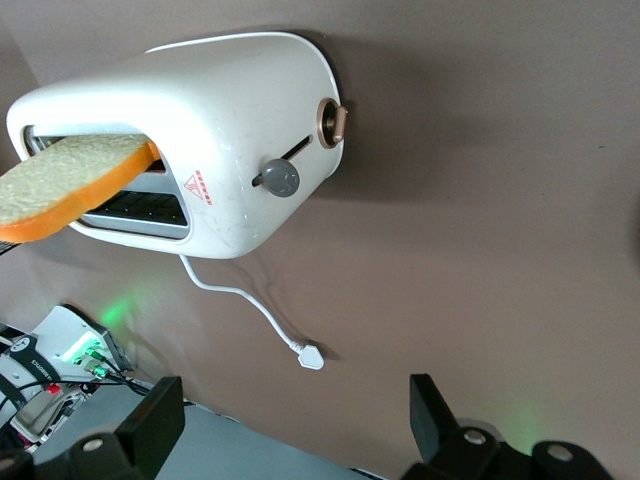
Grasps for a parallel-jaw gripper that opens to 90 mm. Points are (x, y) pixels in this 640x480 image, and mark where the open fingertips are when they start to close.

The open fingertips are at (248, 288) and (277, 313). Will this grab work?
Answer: No

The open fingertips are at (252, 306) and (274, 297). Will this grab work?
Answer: Yes

